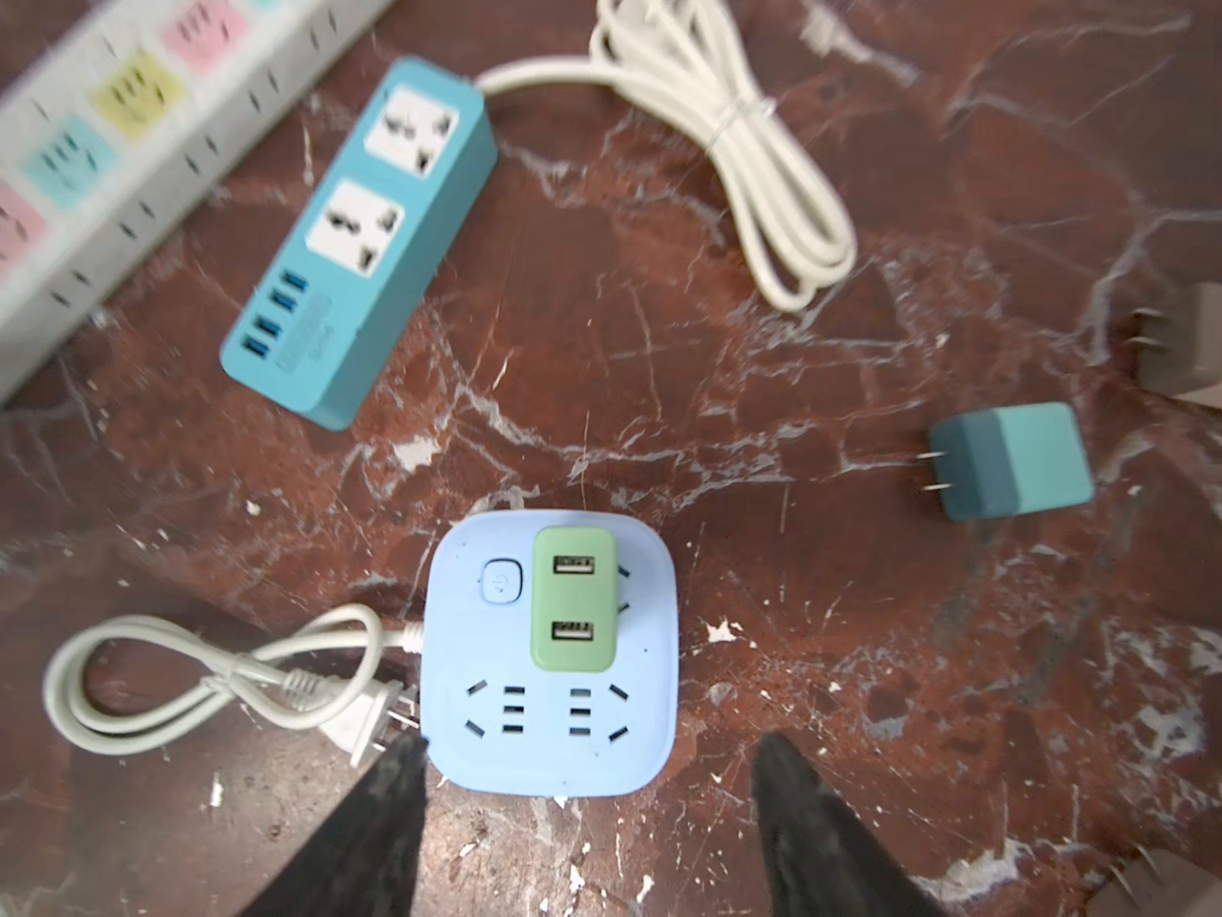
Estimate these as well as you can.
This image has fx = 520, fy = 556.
Starting at the loose teal charger at pixel (1012, 461) and applying the offset to the green USB charger at pixel (573, 599) twice, on which side of the green USB charger at pixel (573, 599) do you land, left or right?
Answer:
left
If detections are sorted by top-left-origin y in descending order, which comes first, the loose teal charger at pixel (1012, 461) or the pale-blue square socket block at pixel (552, 737)?
Answer:
the pale-blue square socket block
Rotate this picture by 180°. Which side is the loose teal charger at pixel (1012, 461) on relative to the green USB charger at pixel (573, 599), right or left?
Answer:
left
